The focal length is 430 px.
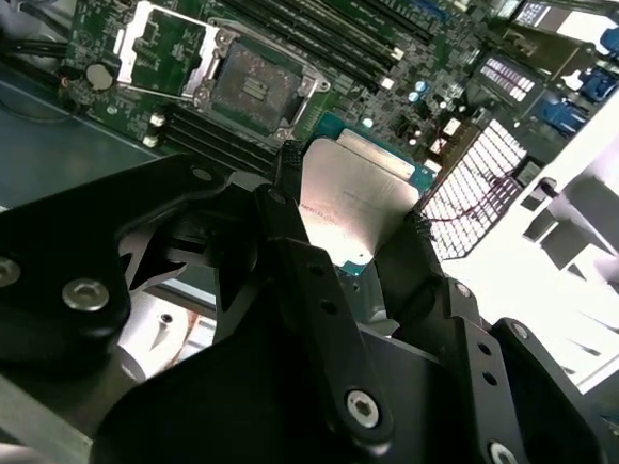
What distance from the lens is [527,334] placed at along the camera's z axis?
0.11 m

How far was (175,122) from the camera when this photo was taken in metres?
0.35

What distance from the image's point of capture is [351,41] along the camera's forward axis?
315 mm

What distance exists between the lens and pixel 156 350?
44.6 centimetres

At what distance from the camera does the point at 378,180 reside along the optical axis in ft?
0.47

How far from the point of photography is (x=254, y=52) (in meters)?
0.32

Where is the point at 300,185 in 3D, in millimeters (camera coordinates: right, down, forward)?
(-3, -14, 131)

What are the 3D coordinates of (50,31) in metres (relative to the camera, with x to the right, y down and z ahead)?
(-0.208, -0.162, 0.340)

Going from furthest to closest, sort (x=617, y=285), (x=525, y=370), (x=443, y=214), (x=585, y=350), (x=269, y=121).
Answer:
(x=585, y=350)
(x=617, y=285)
(x=269, y=121)
(x=443, y=214)
(x=525, y=370)

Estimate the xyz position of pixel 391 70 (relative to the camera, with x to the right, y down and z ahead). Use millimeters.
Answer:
(62, -122, 318)

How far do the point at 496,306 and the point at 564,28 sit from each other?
0.29 m

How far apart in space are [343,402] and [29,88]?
0.40m

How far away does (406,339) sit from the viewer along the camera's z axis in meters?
0.12

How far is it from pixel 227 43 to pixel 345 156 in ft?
0.74

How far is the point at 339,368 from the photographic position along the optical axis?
0.07 meters

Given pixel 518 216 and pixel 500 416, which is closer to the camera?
pixel 500 416

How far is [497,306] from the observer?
0.47 metres

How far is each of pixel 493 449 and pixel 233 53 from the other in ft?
1.05

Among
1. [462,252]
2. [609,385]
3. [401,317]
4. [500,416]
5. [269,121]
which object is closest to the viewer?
[500,416]

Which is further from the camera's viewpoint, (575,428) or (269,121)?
(269,121)

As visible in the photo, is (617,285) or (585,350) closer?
(617,285)

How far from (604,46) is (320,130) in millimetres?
170

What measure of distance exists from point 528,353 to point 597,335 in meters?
0.49
